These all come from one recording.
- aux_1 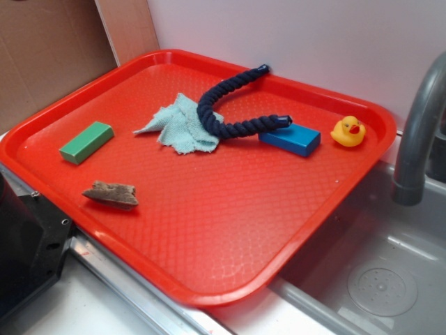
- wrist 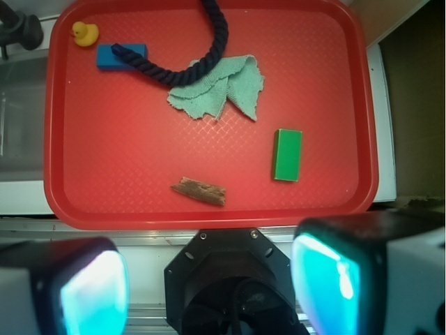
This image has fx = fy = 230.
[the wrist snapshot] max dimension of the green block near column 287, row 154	6.2 cm
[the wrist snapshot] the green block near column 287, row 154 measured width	3.3 cm
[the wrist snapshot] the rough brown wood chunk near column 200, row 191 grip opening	2.2 cm
